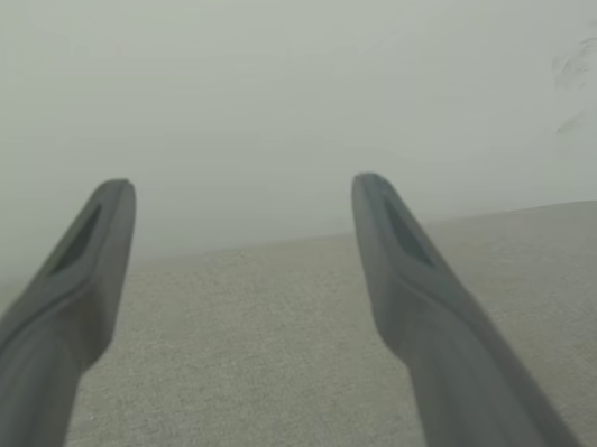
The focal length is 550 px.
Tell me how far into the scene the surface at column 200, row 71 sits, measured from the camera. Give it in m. About 0.553 meters from the camera.
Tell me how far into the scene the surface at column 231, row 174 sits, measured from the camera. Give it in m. About 0.623 meters from the camera.
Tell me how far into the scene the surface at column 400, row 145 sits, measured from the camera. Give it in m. About 0.694 meters from the camera.
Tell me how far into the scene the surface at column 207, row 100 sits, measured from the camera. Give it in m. About 0.572 meters from the camera.
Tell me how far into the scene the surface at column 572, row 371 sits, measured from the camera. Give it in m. About 0.358 meters from the camera.
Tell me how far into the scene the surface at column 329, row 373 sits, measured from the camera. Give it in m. About 0.342 meters from the camera.
